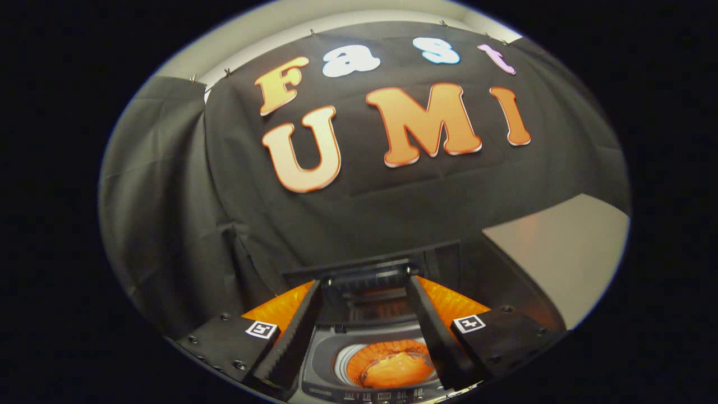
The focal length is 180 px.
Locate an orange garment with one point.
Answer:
(397, 372)

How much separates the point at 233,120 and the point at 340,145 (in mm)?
577

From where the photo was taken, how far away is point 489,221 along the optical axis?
608 mm

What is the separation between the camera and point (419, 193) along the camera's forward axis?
0.614 meters

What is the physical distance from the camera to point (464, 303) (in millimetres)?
89

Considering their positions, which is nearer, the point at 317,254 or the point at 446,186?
the point at 446,186

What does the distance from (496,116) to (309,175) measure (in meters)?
0.823

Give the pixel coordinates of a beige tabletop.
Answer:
(561, 252)

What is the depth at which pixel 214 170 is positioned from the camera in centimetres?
59.6

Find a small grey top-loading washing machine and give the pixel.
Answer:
(322, 359)

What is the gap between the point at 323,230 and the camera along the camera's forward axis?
69.1 cm

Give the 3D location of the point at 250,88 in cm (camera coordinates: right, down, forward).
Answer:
(-56.2, -65.7, 55.7)

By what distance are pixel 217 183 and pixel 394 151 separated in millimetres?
770

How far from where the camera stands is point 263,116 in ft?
1.950

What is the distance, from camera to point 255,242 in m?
0.670

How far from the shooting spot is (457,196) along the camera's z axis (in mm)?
601

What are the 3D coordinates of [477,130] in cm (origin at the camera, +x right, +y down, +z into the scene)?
(43.6, -32.6, 53.4)

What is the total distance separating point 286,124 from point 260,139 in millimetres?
141

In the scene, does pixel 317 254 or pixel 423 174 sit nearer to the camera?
pixel 423 174
